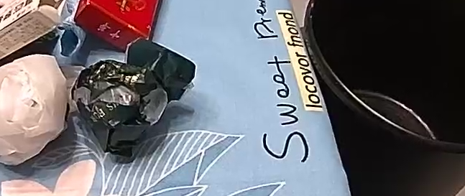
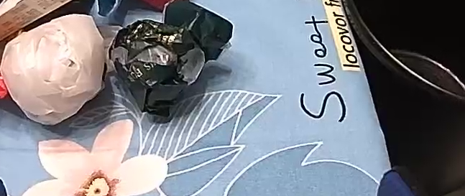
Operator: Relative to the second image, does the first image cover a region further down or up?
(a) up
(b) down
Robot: (a)
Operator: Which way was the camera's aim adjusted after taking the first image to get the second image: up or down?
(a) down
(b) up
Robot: (a)
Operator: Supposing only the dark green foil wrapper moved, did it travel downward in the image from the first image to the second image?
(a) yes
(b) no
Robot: (b)
